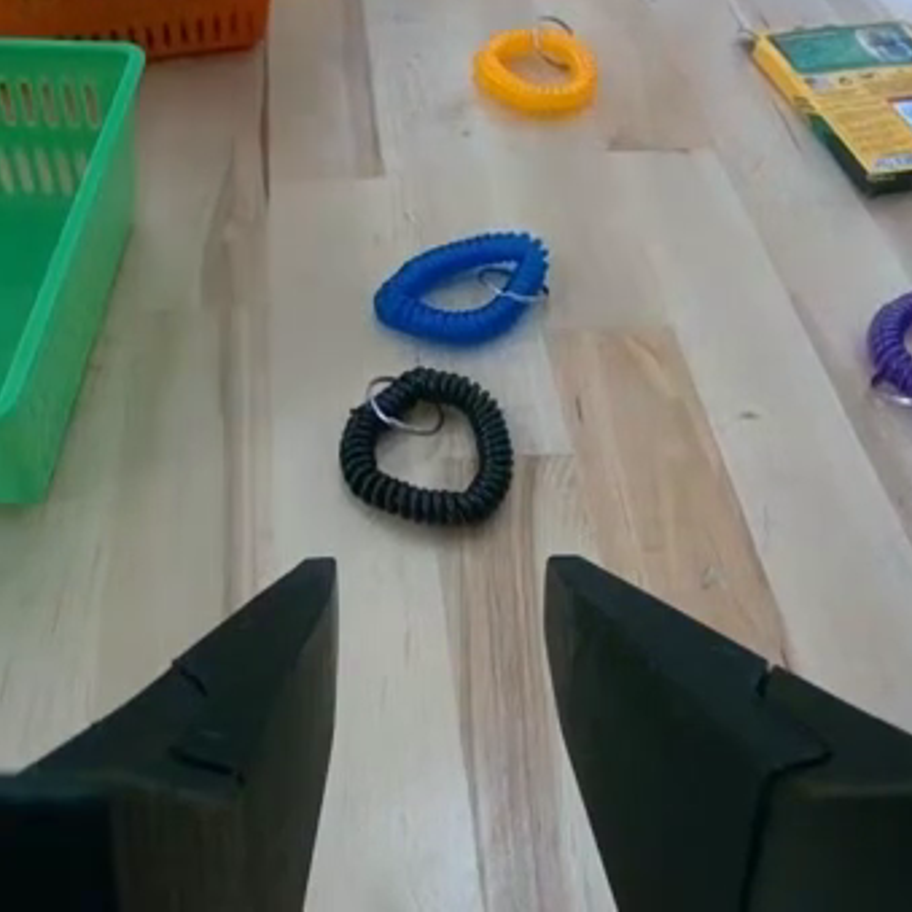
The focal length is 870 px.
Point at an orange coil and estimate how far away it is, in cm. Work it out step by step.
Location: (542, 100)
Edge pixels: (474, 67), (595, 67)
Size in pixels = 595 - 474 = 121 px
Real size: about 5.0 cm
Depth = focal length * real size / size in pixels = 870 * 5.0 / 121 = 36.0 cm
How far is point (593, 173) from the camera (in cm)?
33.3
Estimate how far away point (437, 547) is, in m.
0.236
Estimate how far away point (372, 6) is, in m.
0.402
